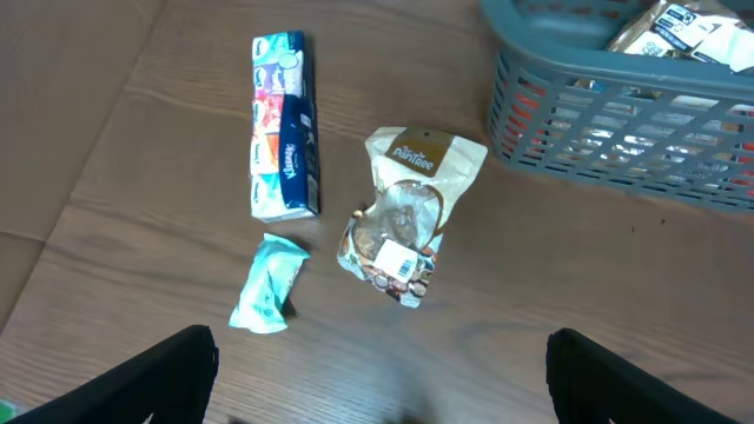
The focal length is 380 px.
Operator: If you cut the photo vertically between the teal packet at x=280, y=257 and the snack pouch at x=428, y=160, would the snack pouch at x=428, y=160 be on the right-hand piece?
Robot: Yes.
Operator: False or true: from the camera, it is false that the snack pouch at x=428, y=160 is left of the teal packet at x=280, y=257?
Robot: True.
